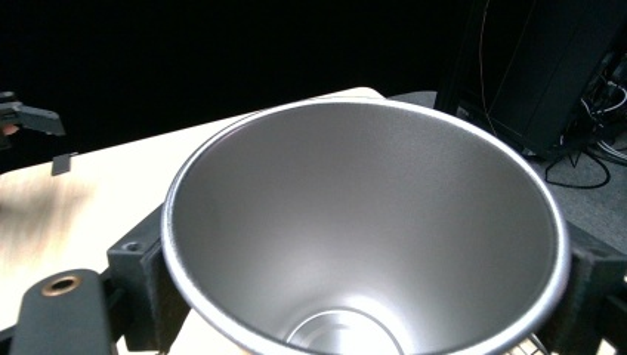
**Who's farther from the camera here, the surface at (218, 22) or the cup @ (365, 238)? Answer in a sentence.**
Between the cup @ (365, 238) and the surface at (218, 22), the one that lies farther from the camera is the surface at (218, 22).

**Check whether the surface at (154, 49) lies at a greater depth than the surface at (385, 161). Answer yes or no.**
yes

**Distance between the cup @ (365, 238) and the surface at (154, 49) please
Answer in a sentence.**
The surface at (154, 49) lies at a distance from the cup @ (365, 238) of about 86.9 cm.

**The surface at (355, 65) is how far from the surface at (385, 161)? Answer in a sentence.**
As the crow flies, the surface at (385, 161) to the surface at (355, 65) is 114.3 cm.

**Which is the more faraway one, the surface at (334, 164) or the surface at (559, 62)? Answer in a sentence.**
Out of the surface at (334, 164) and the surface at (559, 62), the one further from the camera is the surface at (559, 62).

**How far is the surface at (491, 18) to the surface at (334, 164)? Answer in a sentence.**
The direct distance between the surface at (491, 18) and the surface at (334, 164) works out to 156.9 cm.

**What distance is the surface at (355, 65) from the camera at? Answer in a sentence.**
The distance from the camera to the surface at (355, 65) is 116.9 cm.

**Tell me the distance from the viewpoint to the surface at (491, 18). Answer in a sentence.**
The surface at (491, 18) sits 133.0 cm from the camera.

